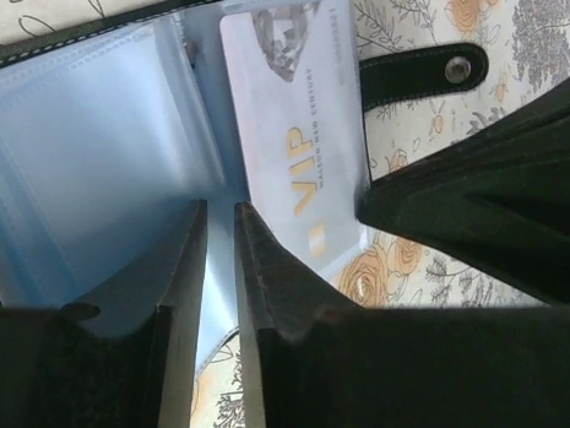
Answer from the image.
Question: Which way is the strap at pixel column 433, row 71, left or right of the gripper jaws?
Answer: The answer is right.

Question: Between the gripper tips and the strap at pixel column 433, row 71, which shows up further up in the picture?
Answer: The strap at pixel column 433, row 71 is further up in the picture.

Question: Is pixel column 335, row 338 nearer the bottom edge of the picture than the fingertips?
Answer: Yes.

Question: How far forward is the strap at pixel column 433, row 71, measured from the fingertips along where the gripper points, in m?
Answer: 0.078 metres in the pointing direction.

